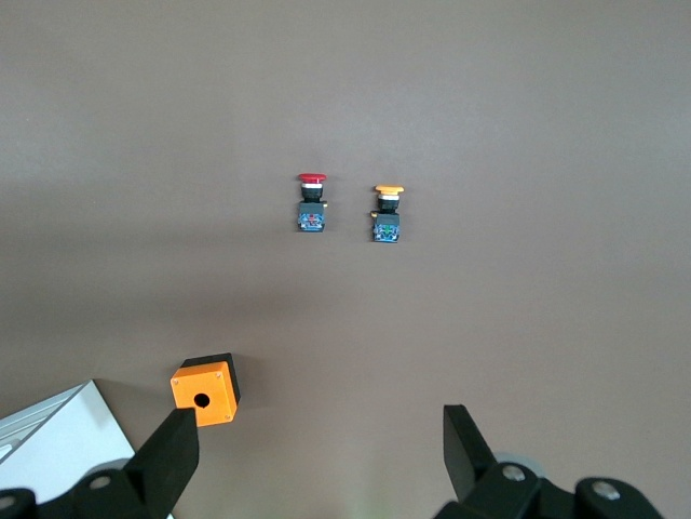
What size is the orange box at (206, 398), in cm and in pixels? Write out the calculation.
Physical size ~ 9.6 cm
Opposite edges: (199, 358), (211, 424)
Size in pixels = sqrt((211 - 199)**2 + (424 - 358)**2) = 67 px
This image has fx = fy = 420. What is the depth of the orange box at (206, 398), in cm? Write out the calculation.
Depth = focal length * physical size / size in pixels = 420 * 9.6 / 67 = 60.2 cm
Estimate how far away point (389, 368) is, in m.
0.65
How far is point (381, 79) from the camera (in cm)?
56.2
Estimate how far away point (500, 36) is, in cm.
55.9
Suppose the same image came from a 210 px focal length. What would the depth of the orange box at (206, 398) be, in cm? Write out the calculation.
Depth = focal length * physical size / size in pixels = 210 * 9.6 / 67 = 30.1 cm
